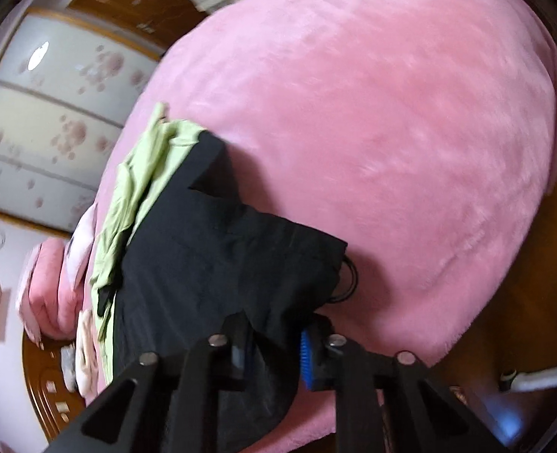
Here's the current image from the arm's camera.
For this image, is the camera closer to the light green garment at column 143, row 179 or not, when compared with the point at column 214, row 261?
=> No.
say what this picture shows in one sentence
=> A wrist or gripper camera view of dark and light green fabric lying on a pink, plush-looking surface, with black gripper parts along the bottom edge.
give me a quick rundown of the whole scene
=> A big pink fuzzy surface fills most of the view, with a dark piece of fabric and some light green fabric laid on it. Black gripper parts with silver screw heads reach in from the bottom, right by the dark fabric. Pale panels with a faint floral pattern are at the upper left, and a brown floor shows at the right.
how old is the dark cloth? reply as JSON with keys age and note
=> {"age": null, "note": "can't tell the cloth's age from a photo"}
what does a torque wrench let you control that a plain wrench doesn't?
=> How tightly a fastener is turned
